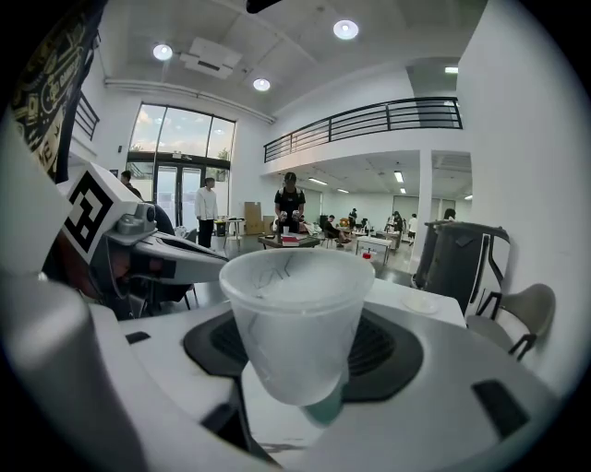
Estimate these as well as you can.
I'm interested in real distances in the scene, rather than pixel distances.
Give an estimate of the distance between point 271,192 and point 422,235. Answer: Just about 17.8 ft.
depth of point 271,192 Answer: That's 19.1 ft.
From the camera, how far is point 194,145? Answer: Estimated at 11.7 ft.
